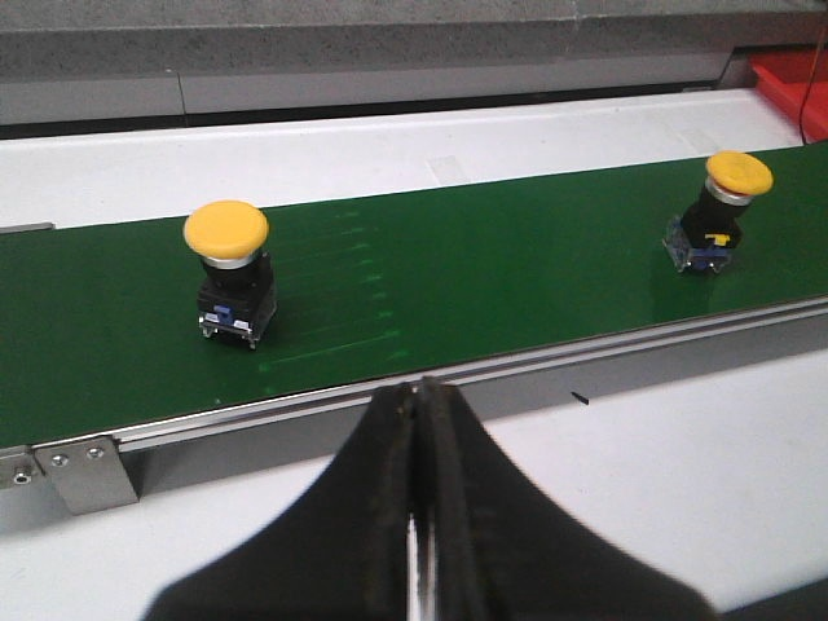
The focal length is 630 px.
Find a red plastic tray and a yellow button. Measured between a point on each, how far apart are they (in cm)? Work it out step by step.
Red plastic tray: pixel (783, 71), depth ≈ 74.3 cm
Yellow button: pixel (225, 229), depth ≈ 30.3 cm
Difference in the image plane ≈ 56.2 cm
Depth difference = 74.3 − 30.3 = 44.0 cm
Total distance = √(difference in the image plane² + depth difference²) = √(56.2² + 44.0²) = 71.4 cm
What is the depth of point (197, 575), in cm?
6.2
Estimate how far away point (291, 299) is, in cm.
36.9
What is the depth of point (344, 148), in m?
0.59
